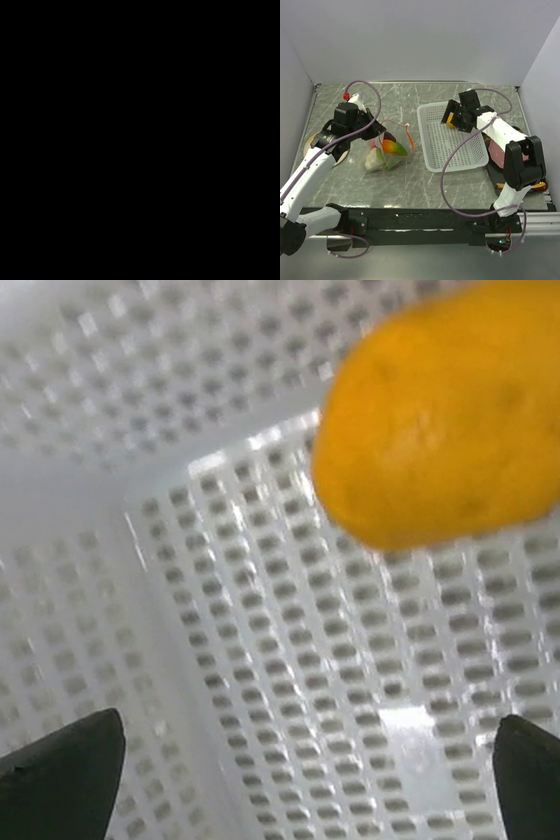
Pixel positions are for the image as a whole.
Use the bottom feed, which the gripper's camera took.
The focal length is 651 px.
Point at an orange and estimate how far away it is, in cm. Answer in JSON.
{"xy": [479, 404], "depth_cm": 14.9}
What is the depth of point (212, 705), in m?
0.283
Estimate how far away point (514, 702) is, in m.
0.229
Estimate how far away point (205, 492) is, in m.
0.254
